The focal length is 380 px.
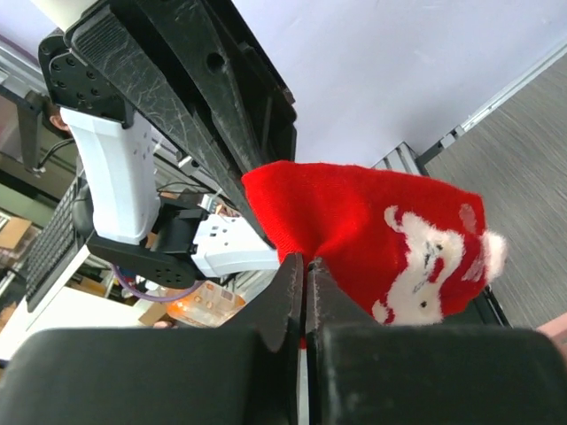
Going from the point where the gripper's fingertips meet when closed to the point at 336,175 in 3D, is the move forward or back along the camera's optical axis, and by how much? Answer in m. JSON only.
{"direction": "forward", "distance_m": 0.021}

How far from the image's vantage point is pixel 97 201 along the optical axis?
39.2 cm

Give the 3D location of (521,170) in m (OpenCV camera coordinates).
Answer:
(0.300, -0.053, 0.460)

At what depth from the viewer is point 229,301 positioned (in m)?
0.750

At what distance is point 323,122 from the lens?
67.4 centimetres

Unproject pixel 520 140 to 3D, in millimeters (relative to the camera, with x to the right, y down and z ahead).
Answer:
(315, -96, 486)

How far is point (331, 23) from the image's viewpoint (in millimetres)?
571

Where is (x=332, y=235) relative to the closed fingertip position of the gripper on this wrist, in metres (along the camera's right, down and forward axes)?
(0.013, -0.010, 0.013)

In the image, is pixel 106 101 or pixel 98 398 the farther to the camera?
pixel 106 101

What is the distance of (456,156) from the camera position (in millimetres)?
566

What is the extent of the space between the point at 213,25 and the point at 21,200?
4.789 m

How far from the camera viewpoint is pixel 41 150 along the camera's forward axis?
0.644 m

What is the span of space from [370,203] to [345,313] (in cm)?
9.3

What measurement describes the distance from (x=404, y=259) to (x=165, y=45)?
0.464 ft

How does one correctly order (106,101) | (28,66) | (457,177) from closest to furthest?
(106,101)
(457,177)
(28,66)

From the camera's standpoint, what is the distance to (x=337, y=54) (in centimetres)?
59.9

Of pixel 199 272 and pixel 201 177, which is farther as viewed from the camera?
pixel 201 177

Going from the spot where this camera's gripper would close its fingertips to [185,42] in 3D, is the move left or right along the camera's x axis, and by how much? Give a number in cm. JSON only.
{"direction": "left", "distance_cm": 4.9}

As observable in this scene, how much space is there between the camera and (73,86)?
278 mm

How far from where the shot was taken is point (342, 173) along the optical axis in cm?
17.2

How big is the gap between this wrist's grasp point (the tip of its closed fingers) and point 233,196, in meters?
0.046

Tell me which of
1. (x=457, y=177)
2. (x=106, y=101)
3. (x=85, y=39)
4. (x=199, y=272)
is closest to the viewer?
(x=85, y=39)

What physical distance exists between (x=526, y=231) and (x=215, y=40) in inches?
15.87

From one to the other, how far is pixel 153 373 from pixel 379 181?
0.157 meters

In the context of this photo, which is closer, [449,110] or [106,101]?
[106,101]

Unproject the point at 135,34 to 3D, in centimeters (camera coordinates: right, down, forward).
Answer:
(-6.2, -7.6, 16.7)

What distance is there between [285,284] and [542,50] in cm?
68.4
